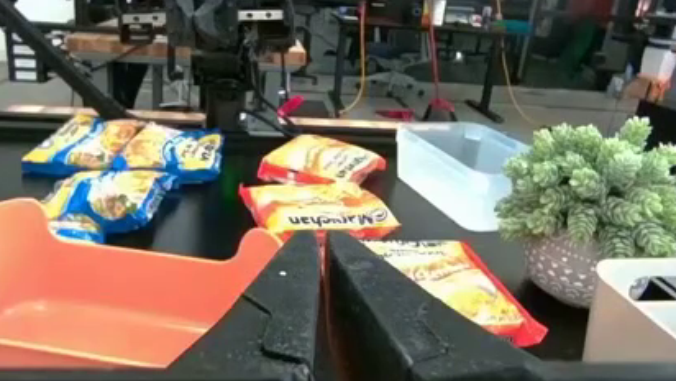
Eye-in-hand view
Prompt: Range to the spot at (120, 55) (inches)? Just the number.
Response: 64.4

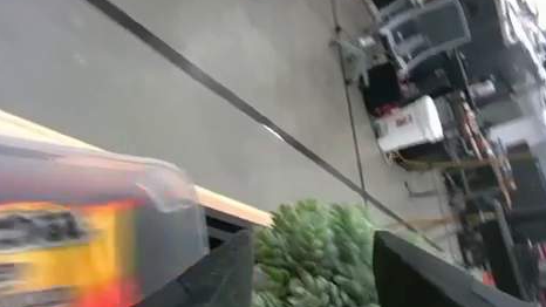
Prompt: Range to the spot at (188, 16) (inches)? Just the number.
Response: 75.6

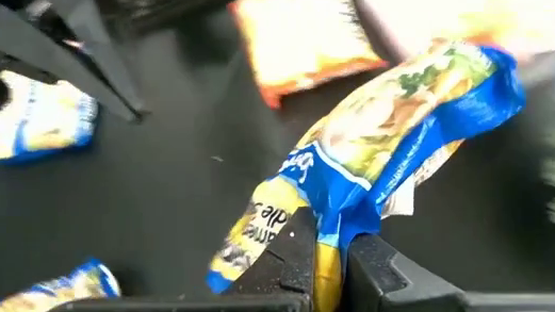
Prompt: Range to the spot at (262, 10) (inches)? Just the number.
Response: 13.0

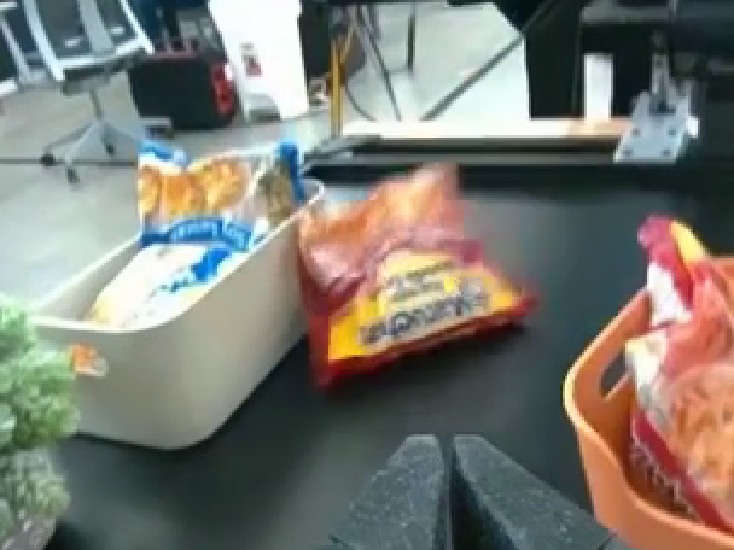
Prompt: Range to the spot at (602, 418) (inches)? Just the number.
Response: 12.0

